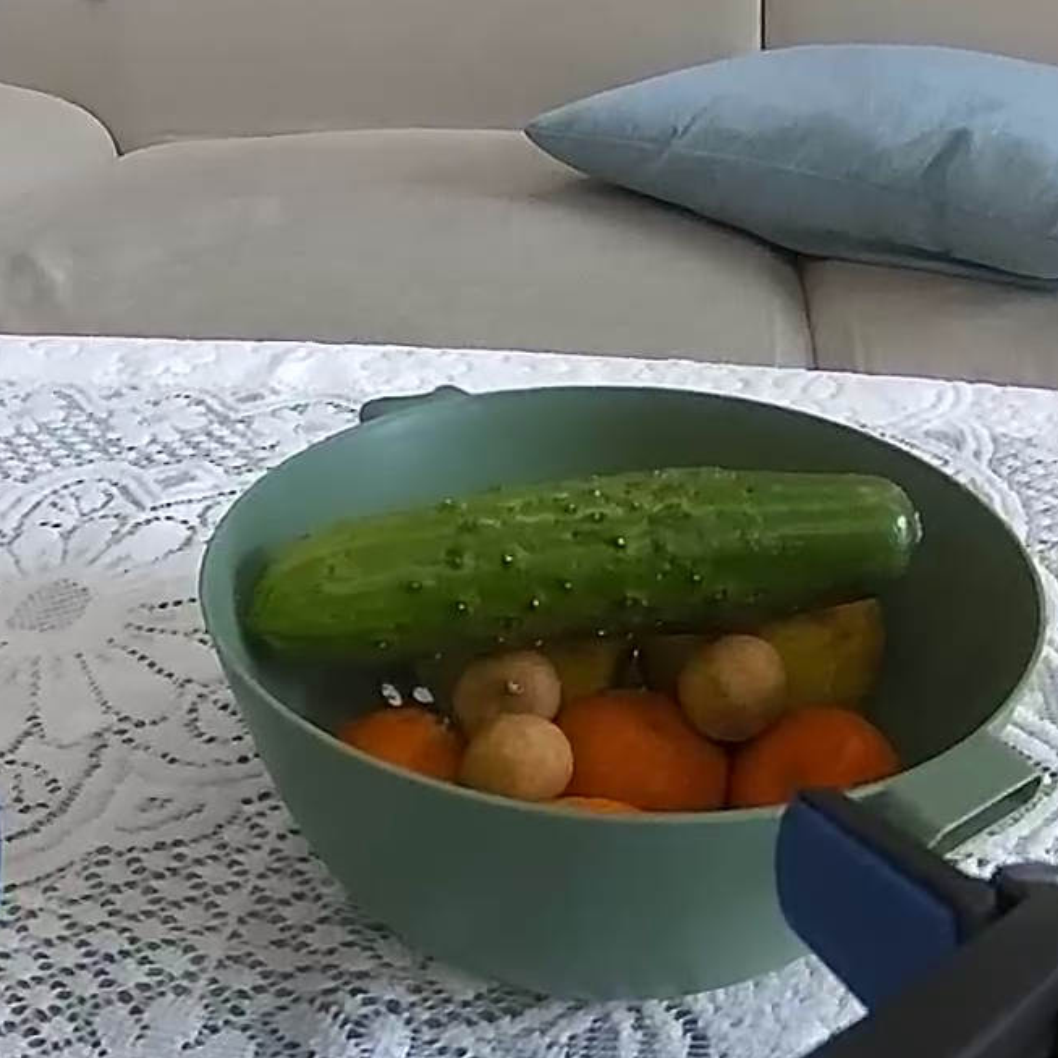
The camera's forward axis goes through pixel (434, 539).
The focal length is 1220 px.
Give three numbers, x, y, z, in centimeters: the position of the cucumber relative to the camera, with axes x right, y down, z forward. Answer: (6.1, 0.8, 26.8)
